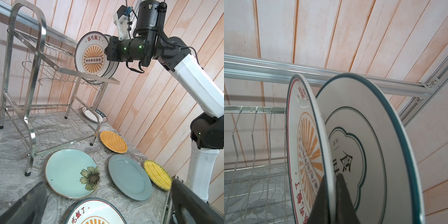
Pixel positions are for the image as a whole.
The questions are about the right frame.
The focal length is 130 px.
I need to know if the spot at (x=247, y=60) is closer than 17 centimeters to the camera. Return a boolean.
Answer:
false
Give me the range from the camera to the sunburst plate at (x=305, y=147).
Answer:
approx. 16.3 centimeters
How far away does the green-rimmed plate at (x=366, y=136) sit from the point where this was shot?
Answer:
approx. 11.6 centimeters
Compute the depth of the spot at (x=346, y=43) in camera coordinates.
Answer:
approx. 28.6 centimeters
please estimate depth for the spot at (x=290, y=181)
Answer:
approx. 20.3 centimeters
